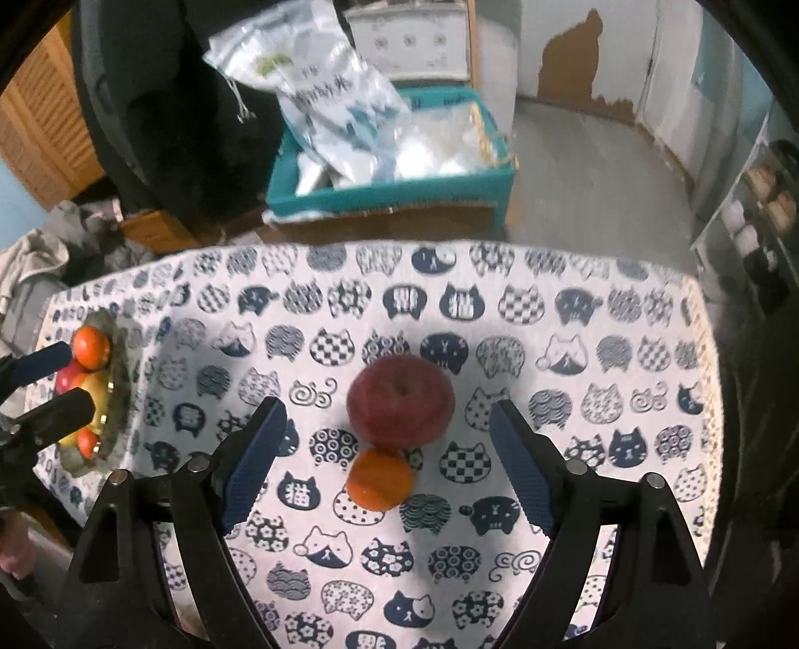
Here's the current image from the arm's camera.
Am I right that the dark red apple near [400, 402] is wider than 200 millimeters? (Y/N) N.
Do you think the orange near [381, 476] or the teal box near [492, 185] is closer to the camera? The orange, by the look of it.
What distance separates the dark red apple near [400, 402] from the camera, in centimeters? The camera is 19.1 centimeters from the dark red apple near [400, 402].
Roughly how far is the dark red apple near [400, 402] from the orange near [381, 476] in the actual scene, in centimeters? I'd say 5.6 centimeters.
